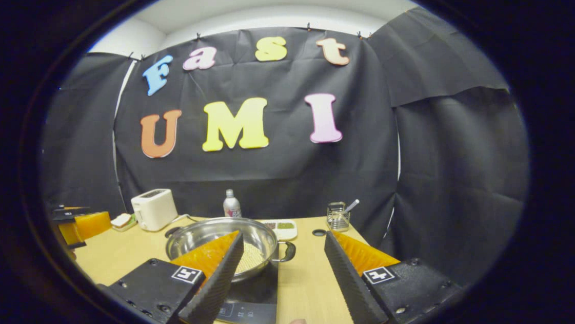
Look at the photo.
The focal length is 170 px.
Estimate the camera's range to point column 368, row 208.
80.6 cm

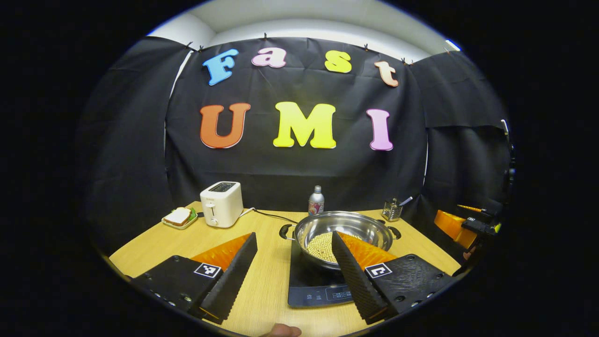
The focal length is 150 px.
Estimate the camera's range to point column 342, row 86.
78.4 cm

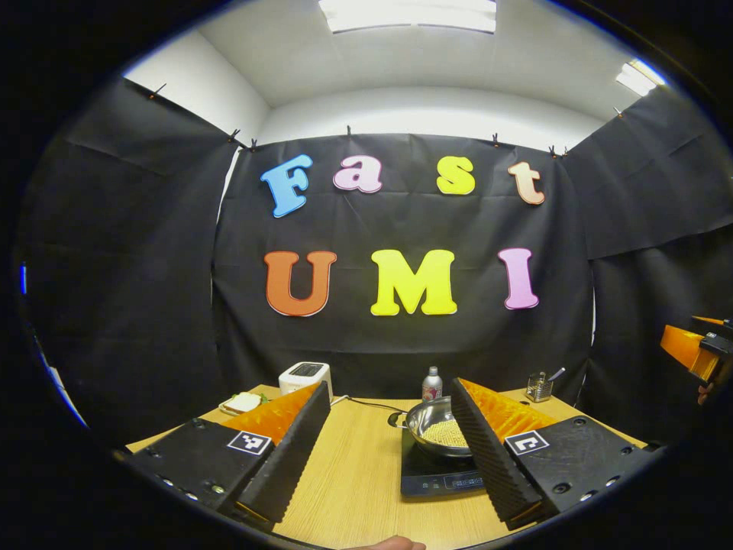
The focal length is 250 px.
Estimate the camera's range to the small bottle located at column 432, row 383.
61.4 cm

